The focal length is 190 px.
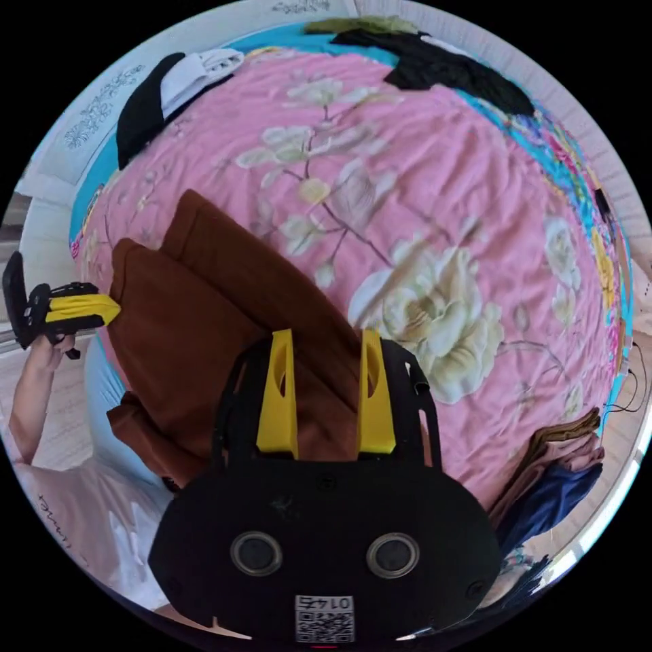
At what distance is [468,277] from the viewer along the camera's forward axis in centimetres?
13.0

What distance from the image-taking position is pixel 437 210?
128 millimetres

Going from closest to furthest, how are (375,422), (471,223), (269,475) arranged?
1. (269,475)
2. (375,422)
3. (471,223)

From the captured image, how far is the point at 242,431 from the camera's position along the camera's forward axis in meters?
0.062

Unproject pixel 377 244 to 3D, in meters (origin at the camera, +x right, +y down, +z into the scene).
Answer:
(0.040, -0.071, 0.140)

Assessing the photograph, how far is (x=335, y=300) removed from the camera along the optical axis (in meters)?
0.148

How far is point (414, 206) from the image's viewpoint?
13.1cm

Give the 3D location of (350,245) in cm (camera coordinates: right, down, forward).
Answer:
(1.8, -6.9, 14.2)

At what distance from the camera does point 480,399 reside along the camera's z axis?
0.445 ft

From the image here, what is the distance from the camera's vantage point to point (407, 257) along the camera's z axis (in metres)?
0.139

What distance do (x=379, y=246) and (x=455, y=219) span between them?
0.075 metres

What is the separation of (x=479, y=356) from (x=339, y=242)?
15.3cm

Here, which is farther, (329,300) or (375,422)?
(329,300)

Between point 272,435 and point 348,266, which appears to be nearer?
point 272,435

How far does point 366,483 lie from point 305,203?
0.604ft

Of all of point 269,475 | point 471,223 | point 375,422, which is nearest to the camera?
point 269,475

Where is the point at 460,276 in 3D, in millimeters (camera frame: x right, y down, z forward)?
(109, -46, 131)

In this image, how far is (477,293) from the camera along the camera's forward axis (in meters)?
0.130

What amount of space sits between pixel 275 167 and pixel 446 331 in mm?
214

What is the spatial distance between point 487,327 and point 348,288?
12.6 centimetres

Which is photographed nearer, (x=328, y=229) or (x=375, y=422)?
(x=375, y=422)

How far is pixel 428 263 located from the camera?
0.136 metres

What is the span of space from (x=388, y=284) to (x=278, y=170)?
148 mm
